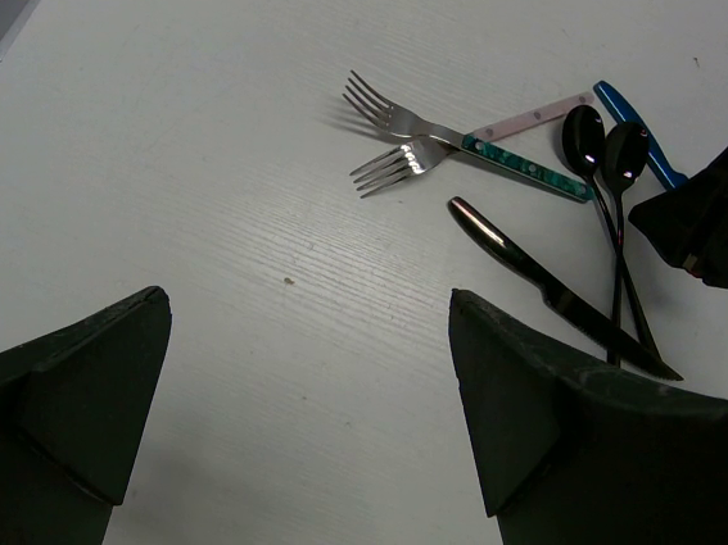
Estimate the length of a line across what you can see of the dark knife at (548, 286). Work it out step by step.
Real size: about 20.4 cm
Edges: (448, 205), (660, 377)
Size in the image = sqrt((660 - 448)^2 + (377 - 205)^2) = 273 px
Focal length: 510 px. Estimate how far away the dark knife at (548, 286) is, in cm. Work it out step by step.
Distance from the camera = focal length * real size / size in the image = 510 * 20.4 / 273 = 38.1 cm
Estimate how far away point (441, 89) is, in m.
0.397
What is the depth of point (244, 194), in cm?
35.9
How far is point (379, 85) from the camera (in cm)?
39.1
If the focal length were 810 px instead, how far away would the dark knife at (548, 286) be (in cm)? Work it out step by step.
Distance from the camera = focal length * real size / size in the image = 810 * 20.4 / 273 = 60.5 cm
